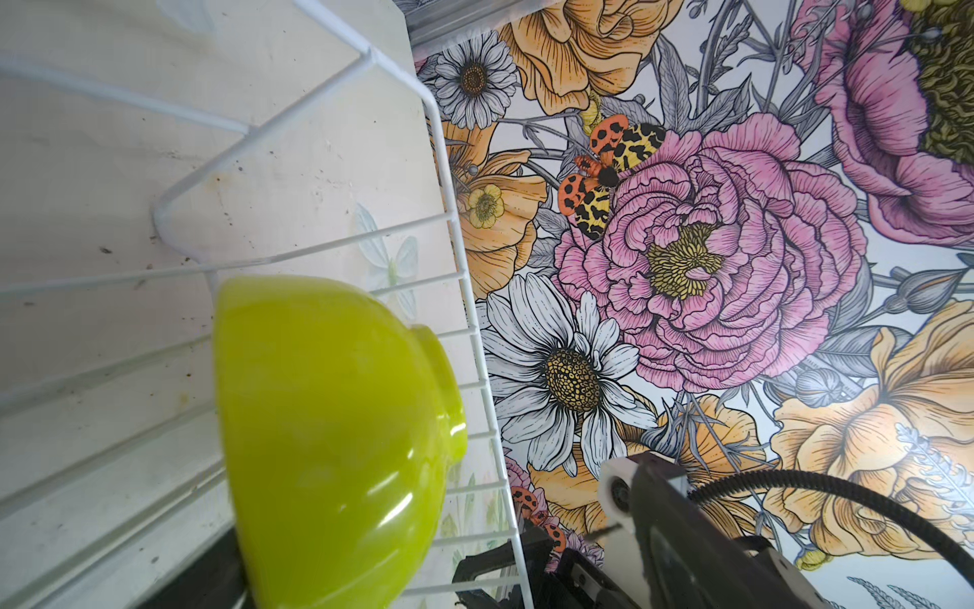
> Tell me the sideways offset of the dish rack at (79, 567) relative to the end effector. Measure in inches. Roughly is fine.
left by 5 inches
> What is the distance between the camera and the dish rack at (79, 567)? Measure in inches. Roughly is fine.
4 inches
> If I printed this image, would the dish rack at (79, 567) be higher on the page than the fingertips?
no
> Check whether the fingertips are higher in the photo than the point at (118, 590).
yes
